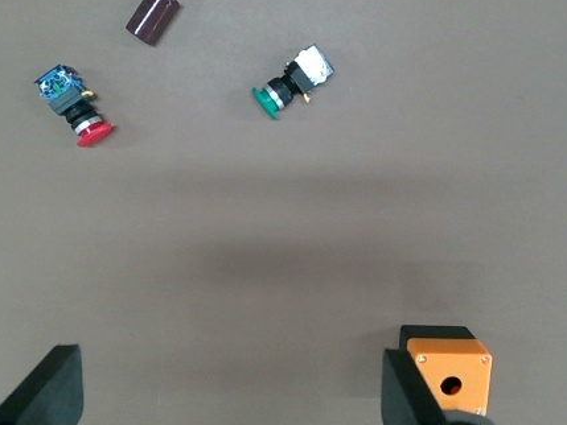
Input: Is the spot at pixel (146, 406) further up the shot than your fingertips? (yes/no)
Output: no
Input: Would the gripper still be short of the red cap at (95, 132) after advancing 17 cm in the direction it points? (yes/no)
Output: yes
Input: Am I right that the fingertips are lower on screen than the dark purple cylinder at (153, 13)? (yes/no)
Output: yes
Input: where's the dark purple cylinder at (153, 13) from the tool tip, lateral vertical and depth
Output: 9.8 cm left, 17.5 cm up, 35.1 cm forward
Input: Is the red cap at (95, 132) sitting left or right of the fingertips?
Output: left
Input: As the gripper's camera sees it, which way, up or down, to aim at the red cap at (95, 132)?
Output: up
